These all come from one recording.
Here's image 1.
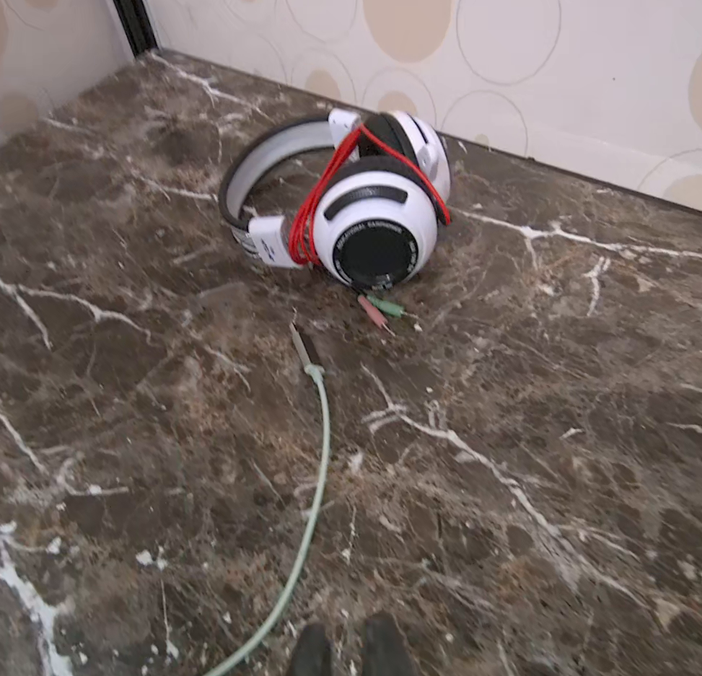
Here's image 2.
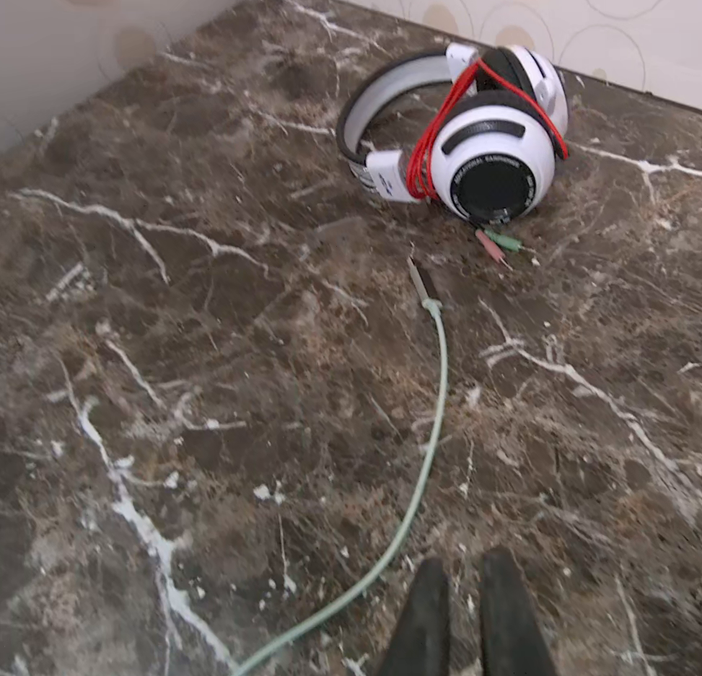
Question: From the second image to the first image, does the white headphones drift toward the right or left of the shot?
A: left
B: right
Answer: A

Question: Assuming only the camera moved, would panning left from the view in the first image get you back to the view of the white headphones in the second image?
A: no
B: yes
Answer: B

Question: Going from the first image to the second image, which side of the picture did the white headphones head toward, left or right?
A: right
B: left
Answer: A

